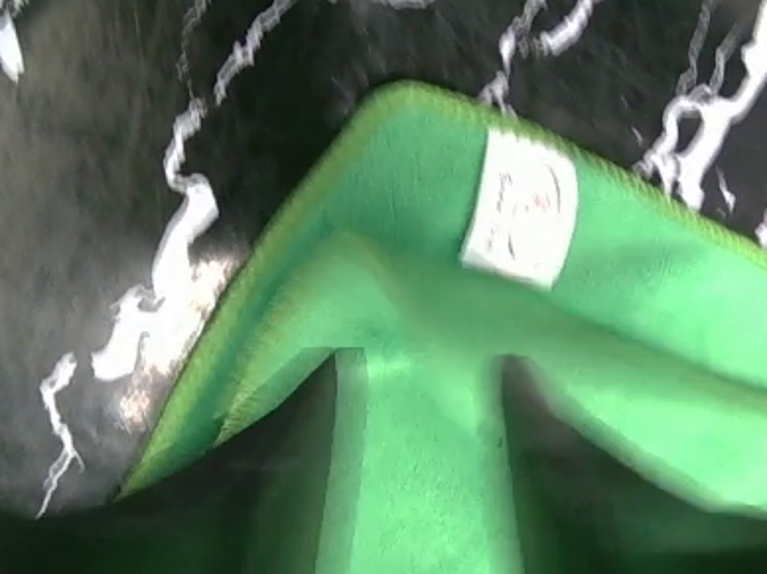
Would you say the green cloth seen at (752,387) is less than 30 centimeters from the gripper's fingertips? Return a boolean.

True

